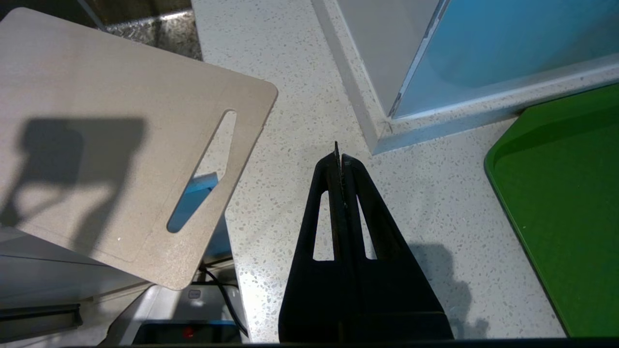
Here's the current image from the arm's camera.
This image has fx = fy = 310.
Query: Can you tell how far the green tray near [561, 208] is from the camera? A rough figure will do.
Result: 35 cm.
Query: Depth to point [227, 93], please. A rough figure will do.
Result: 38 cm.
Query: Check whether point [165, 21] lies at a greater depth than point [369, 74]. (Y/N)
Result: Y.
